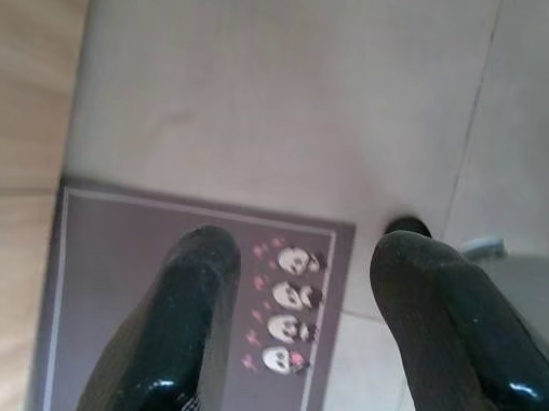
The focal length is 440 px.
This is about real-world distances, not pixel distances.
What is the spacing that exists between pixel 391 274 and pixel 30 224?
66.6 centimetres

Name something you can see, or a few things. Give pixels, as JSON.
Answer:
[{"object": "grey mat", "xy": [134, 275]}]

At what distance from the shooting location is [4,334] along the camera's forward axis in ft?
2.061

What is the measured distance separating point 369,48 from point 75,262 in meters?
0.541

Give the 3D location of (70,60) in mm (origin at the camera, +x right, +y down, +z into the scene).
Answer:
(-299, -213, 649)

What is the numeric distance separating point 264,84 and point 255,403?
1.530 ft

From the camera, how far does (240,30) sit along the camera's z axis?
630mm

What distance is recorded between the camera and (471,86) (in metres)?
0.588

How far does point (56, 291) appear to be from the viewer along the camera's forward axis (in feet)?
2.246

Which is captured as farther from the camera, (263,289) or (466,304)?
(263,289)

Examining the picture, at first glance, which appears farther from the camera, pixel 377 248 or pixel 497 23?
pixel 497 23

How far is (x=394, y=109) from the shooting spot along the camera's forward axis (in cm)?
59.9

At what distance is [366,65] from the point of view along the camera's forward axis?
60.3 centimetres

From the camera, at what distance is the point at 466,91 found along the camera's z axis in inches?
23.19

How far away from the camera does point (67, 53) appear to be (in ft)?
2.102

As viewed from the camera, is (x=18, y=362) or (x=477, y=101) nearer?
(x=477, y=101)

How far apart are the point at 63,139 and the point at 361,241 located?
0.468 meters

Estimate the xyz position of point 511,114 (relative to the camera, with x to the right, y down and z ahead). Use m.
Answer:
(0.319, -0.122, 0.583)
